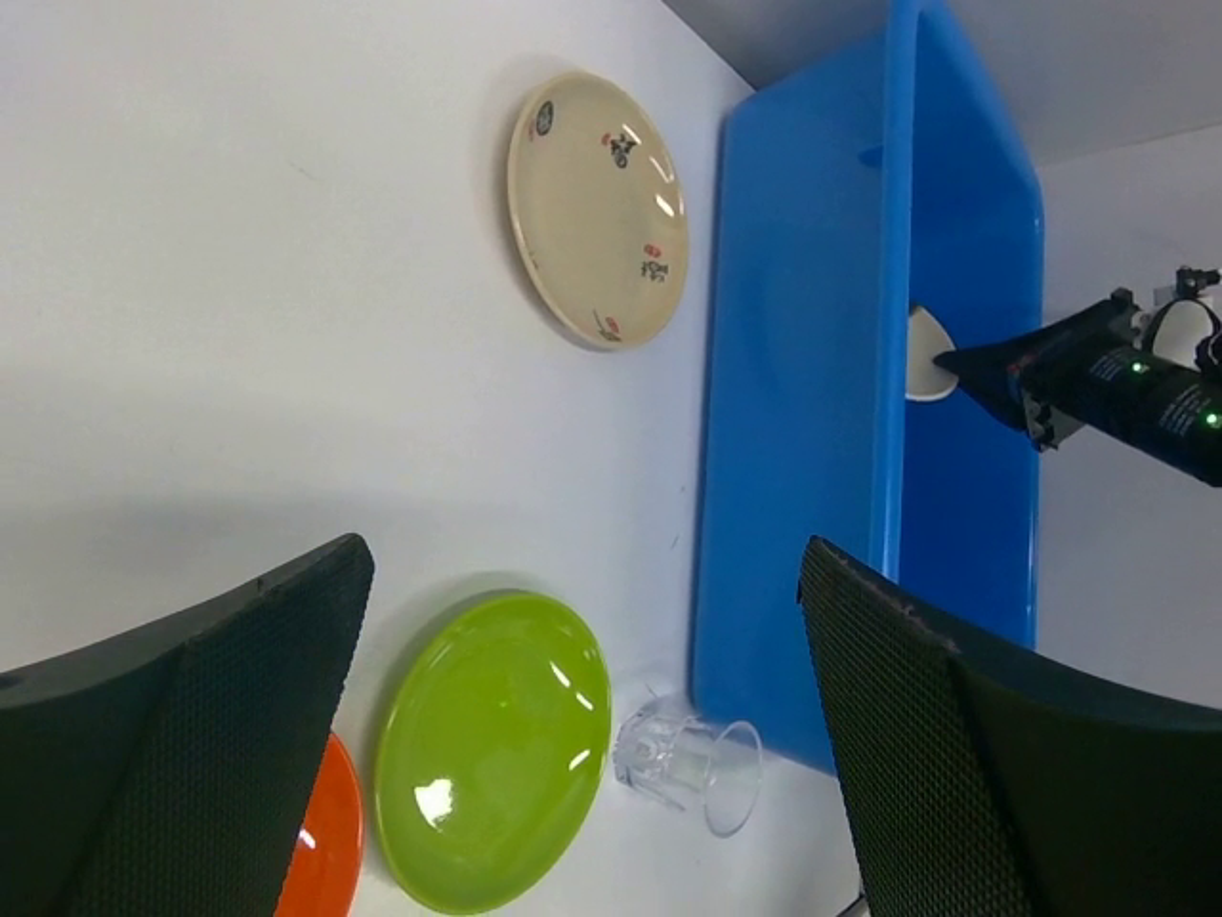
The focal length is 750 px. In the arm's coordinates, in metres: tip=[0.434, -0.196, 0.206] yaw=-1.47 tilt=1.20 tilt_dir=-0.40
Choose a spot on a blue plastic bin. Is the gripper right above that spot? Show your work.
Blue plastic bin: pixel (881, 186)
Where the gripper would land: (190, 533)
Offset right in the image ≈ 0.302 m
Offset up in the image ≈ 0.198 m
Image right, in the arm's axes = (cos(yaw), sin(yaw)) = (cos(-1.47), sin(-1.47)) = (0.101, -0.995)
Image up, in the arm's axes = (-sin(yaw), cos(yaw)) = (0.995, 0.101)
Move = offset right · image right + offset up · image up = 0.302 · (0.101, -0.995) + 0.198 · (0.995, 0.101) = (0.228, -0.280) m
New position = tip + move = (0.434, -0.196) + (0.228, -0.280) = (0.662, -0.476) m
Distance to move = √(0.228² + (-0.280)²) = 0.361 m
Lined up (within 0.02 m)? 0.361 ≥ 0.02, so no
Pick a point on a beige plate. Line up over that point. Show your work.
Beige plate: pixel (596, 199)
Where the gripper would land: (190, 533)
Offset right in the image ≈ 0.206 m
Offset up in the image ≈ 0.191 m
Image right, in the arm's axes = (cos(yaw), sin(yaw)) = (cos(-1.47), sin(-1.47)) = (0.101, -0.995)
Image up, in the arm's axes = (-sin(yaw), cos(yaw)) = (0.995, 0.101)
Move = offset right · image right + offset up · image up = 0.206 · (0.101, -0.995) + 0.191 · (0.995, 0.101) = (0.211, -0.186) m
New position = tip + move = (0.434, -0.196) + (0.211, -0.186) = (0.645, -0.382) m
Distance to move = √(0.211² + (-0.186)²) = 0.281 m
Lined up already (within 0.02 m)? 0.281 ≥ 0.02, so no
